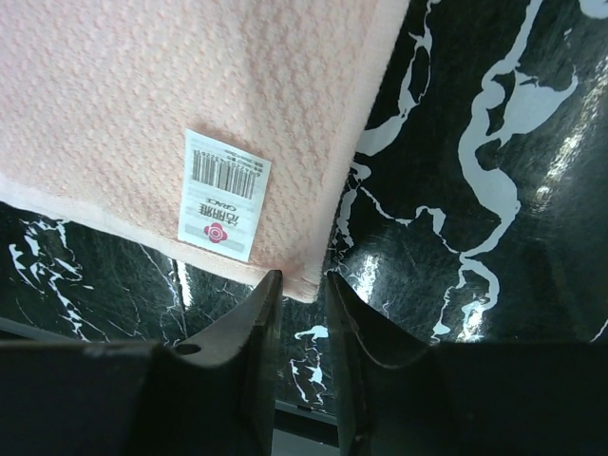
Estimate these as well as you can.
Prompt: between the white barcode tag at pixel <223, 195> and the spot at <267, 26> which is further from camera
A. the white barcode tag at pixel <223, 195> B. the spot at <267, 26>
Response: A

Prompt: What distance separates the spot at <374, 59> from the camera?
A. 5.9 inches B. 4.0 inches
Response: B

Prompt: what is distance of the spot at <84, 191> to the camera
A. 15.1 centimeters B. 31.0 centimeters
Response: A

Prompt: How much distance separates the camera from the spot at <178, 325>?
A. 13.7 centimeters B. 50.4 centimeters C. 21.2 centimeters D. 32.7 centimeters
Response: C

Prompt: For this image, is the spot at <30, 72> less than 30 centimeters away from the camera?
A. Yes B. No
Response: A

